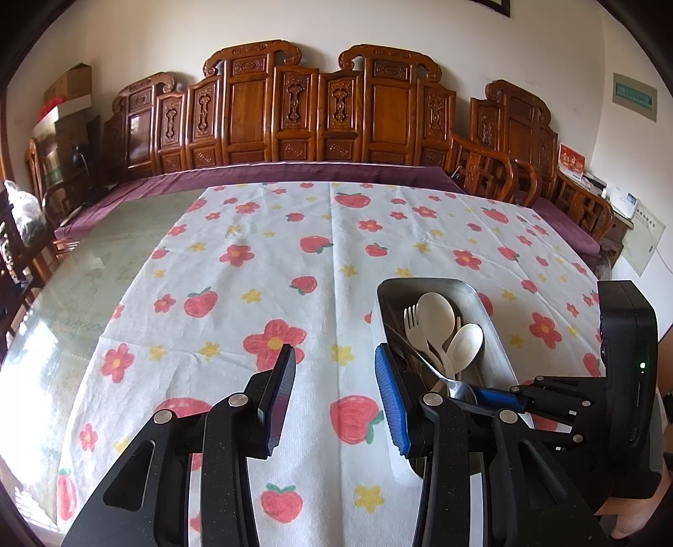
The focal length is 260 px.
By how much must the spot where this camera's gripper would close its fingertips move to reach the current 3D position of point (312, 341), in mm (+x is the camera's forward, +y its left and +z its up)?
(150, 26, -25)

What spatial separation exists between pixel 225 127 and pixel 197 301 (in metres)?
1.170

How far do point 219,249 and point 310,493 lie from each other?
37.6 centimetres

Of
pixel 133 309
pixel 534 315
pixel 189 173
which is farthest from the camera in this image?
pixel 189 173

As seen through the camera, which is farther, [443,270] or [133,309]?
[443,270]

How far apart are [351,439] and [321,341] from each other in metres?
0.114

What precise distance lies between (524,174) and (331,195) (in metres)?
0.808

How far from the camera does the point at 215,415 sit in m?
0.065

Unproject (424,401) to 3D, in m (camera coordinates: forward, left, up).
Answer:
(0.075, -0.029, -0.037)

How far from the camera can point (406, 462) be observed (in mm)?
147

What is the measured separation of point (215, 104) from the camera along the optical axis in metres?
0.979

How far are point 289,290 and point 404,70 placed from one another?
128.5 cm

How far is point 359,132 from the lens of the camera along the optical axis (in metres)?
1.092

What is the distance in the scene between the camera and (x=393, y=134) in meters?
1.100

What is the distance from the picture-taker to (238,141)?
1.094m

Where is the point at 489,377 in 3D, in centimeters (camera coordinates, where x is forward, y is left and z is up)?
(22.8, -16.3, -9.6)

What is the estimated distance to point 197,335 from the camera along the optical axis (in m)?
0.274

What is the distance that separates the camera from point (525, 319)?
312mm

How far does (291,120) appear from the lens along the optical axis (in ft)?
3.471

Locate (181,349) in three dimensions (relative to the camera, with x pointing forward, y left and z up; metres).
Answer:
(0.257, 0.181, -0.073)

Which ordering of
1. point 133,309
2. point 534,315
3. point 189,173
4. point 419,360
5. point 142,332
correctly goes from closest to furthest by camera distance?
point 419,360 → point 142,332 → point 133,309 → point 534,315 → point 189,173

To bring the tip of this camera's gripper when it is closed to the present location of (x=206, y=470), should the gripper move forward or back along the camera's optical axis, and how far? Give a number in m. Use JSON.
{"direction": "back", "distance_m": 0.085}

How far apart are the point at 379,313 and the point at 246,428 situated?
0.189m

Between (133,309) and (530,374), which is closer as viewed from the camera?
(530,374)

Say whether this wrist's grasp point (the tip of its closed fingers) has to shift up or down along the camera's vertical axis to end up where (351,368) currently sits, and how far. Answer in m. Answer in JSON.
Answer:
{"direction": "down", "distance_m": 0.050}

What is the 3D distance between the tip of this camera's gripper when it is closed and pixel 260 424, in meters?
0.065

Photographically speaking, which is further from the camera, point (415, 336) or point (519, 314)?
point (519, 314)
